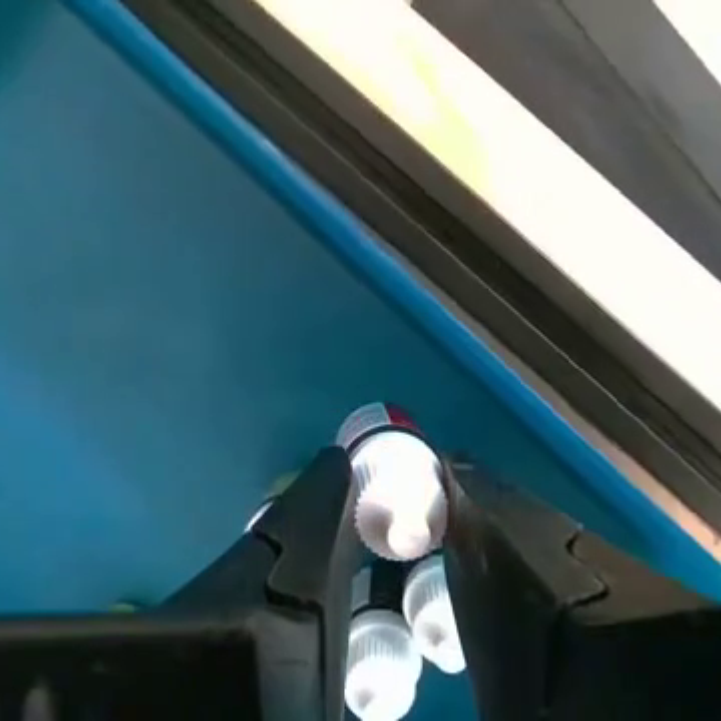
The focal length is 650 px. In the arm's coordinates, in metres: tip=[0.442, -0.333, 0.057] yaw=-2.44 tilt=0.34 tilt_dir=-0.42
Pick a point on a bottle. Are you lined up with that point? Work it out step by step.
Bottle: at (401, 503)
Where the gripper would land: (398, 472)
Error right in the image ≈ 0.001 m
Error up in the image ≈ -0.001 m
Image right, in the arm's axes = (cos(yaw), sin(yaw)) = (cos(-2.44), sin(-2.44)) = (-0.764, -0.645)
Image up, in the arm's axes = (-sin(yaw), cos(yaw)) = (0.645, -0.764)
Move = error right × image right + error up × image up = 0.001 × (-0.764, -0.645) + (-0.001) × (0.645, -0.764) = (-0.001, 0.000) m
New position = tip + move = (0.442, -0.333) + (-0.001, 0.000) = (0.441, -0.333) m
Distance to move = √((-0.001)² + 0.000²) = 0.001 m
Lined up (within 0.02 m)? 0.001 < 0.02, so yes
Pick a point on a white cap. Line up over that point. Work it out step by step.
White cap: at (429, 603)
Where the gripper would land: (398, 472)
Error right in the image ≈ 0.005 m
Error up in the image ≈ -0.022 m
Image right, in the arm's axes = (cos(yaw), sin(yaw)) = (cos(-2.44), sin(-2.44)) = (-0.764, -0.645)
Image up, in the arm's axes = (-sin(yaw), cos(yaw)) = (0.645, -0.764)
Move = error right × image right + error up × image up = 0.005 × (-0.764, -0.645) + (-0.022) × (0.645, -0.764) = (-0.018, 0.014) m
New position = tip + move = (0.442, -0.333) + (-0.018, 0.014) = (0.424, -0.319) m
Distance to move = √((-0.018)² + 0.014²) = 0.023 m
Lined up already (within 0.02 m)? 0.023 ≥ 0.02, so no
